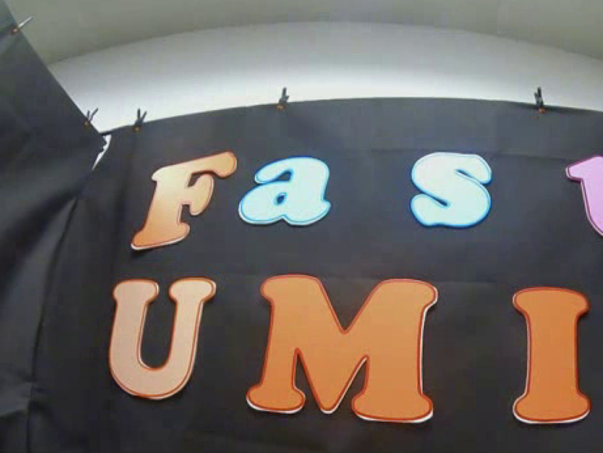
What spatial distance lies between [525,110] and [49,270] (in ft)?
5.116

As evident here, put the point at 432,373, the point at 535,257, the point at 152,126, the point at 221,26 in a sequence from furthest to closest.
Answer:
the point at 221,26
the point at 152,126
the point at 535,257
the point at 432,373

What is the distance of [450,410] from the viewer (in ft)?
2.221

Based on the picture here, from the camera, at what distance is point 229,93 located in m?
1.656

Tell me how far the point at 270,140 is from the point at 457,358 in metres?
0.892

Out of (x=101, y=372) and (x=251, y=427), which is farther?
(x=101, y=372)

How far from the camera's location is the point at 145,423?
846 mm

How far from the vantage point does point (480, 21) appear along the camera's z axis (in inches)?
72.16

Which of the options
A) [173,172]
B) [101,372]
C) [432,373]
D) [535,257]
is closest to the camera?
[432,373]

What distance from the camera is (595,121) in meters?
1.112

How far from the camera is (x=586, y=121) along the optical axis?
3.666 feet

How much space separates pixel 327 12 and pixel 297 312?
1859 millimetres

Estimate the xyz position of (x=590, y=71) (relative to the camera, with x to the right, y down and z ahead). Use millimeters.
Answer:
(1290, -960, 1622)

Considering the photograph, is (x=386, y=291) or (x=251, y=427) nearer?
(x=251, y=427)

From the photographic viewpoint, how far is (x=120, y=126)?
1651 mm

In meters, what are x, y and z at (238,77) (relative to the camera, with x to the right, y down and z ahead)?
(-0.295, -0.728, 1.730)

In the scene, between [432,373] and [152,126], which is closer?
[432,373]

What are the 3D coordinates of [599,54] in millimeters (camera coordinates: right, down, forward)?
(1457, -1179, 1733)

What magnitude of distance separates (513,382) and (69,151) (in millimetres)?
1607

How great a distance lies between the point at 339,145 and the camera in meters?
1.195

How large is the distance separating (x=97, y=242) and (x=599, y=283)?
1360 mm

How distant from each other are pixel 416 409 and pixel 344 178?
2.199 feet

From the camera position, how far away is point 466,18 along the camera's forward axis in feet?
6.053
